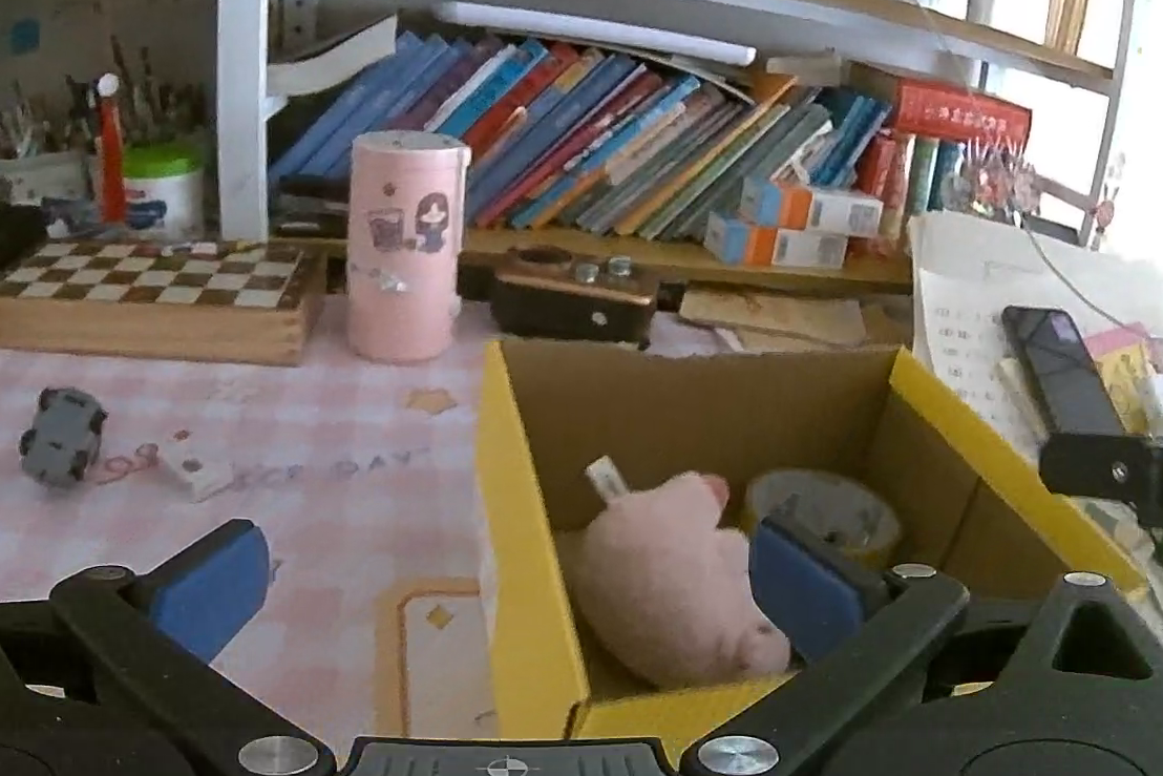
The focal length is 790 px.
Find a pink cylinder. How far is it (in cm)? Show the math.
Location: (404, 244)
Edge pixels: (348, 244), (461, 250)
Size in the image = √((461 − 348)² + (250 − 244)²) = 113 px
True size ≈ 8.2 cm
Depth = focal length × true size / size in the image = 790 × 8.2 / 113 = 57.3 cm
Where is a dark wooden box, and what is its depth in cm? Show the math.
Location: (572, 296)
Edge pixels: (491, 288), (657, 305)
Size in the image = √((657 − 491)² + (305 − 288)²) = 167 px
True size ≈ 13.2 cm
Depth = focal length × true size / size in the image = 790 × 13.2 / 167 = 62.4 cm
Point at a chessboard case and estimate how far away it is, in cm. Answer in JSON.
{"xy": [147, 286], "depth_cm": 55.8}
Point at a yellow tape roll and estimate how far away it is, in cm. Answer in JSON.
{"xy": [824, 506], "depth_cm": 39.9}
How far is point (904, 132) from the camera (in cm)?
77.8
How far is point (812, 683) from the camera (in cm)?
7.0
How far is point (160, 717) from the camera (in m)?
0.063
